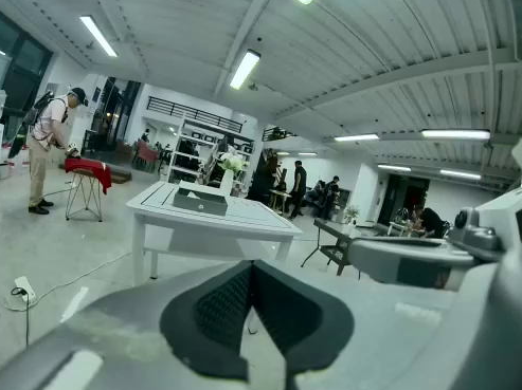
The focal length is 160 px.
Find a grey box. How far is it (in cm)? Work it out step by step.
Location: (213, 204)
Edge pixels: (173, 196), (226, 206)
Size in pixels = sqrt((226 - 173)^2 + (206 - 196)^2) = 54 px
Real size: about 22.8 cm
Depth = focal length * real size / size in pixels = 160 * 22.8 / 54 = 67.6 cm
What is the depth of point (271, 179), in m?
3.138
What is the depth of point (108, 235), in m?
1.307
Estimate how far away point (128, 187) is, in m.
2.958
